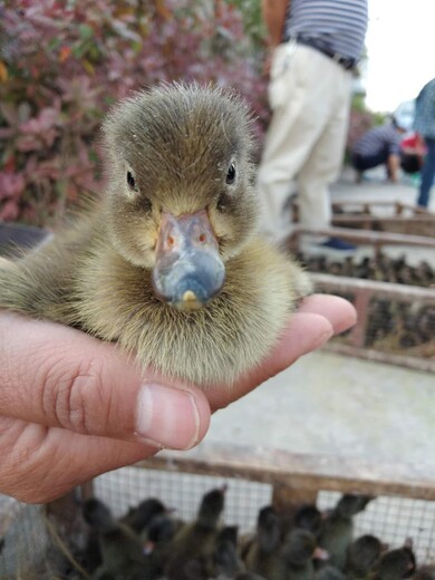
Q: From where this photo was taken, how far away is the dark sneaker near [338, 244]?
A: Approx. 4.44 m.
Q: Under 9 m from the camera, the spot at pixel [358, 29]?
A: Yes.
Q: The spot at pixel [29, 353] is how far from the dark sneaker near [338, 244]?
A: Approx. 2.94 m.
